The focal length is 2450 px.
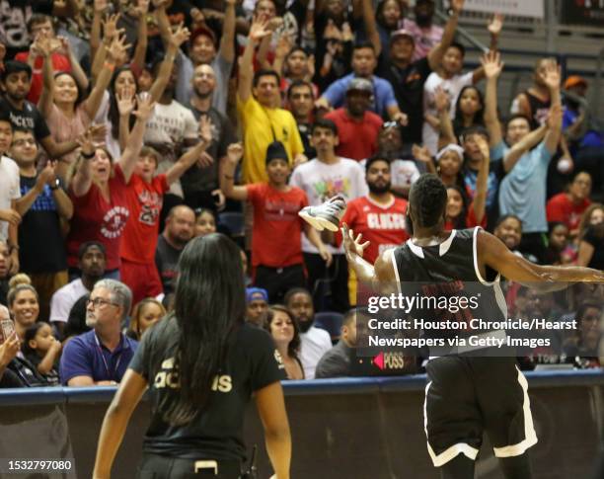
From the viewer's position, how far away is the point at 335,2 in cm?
2781

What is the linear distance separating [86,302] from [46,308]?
8.97 ft

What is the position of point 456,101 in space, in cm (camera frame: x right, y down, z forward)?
(171, -153, 2723)

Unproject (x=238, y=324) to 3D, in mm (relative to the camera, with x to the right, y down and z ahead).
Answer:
(-229, 305, 8828)

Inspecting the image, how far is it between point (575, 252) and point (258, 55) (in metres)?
3.94

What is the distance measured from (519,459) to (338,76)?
1591 centimetres

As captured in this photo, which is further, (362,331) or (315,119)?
(315,119)

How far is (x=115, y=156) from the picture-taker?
22.6 meters

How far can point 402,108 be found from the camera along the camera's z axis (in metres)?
27.4

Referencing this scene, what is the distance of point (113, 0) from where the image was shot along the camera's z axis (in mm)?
25453

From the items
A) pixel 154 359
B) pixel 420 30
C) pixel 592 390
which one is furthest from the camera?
pixel 420 30

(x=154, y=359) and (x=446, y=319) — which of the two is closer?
(x=154, y=359)

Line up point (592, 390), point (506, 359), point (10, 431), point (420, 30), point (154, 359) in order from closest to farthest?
point (154, 359), point (506, 359), point (10, 431), point (592, 390), point (420, 30)

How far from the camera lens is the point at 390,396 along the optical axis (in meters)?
15.8

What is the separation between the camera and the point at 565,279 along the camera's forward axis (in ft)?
40.6

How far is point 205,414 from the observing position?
866 centimetres

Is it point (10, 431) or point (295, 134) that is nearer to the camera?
point (10, 431)

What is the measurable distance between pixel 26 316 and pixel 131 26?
8.71 metres

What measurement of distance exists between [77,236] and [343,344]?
4229 millimetres

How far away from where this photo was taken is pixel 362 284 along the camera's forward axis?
20109 millimetres

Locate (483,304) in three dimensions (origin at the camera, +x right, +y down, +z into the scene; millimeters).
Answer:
(883, 318, 11961)

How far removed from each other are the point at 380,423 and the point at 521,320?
312 centimetres

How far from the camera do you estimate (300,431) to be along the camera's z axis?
15.4 metres
